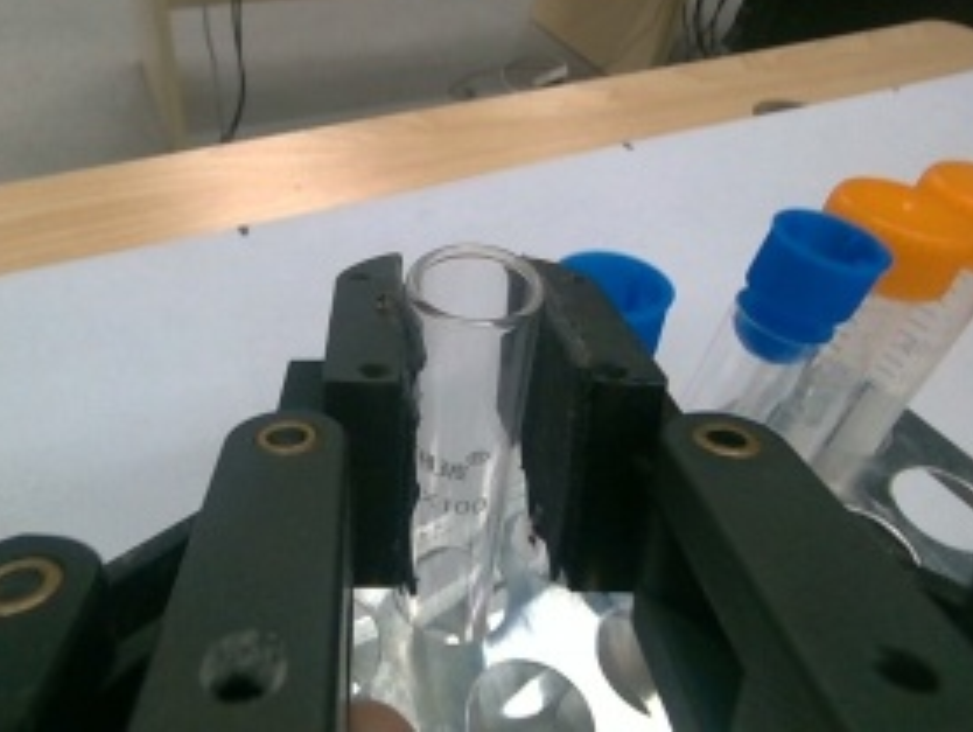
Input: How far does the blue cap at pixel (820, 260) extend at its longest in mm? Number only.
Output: 23
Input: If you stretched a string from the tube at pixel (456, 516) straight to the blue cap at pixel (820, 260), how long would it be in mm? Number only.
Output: 62
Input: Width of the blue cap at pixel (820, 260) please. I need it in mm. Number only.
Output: 15
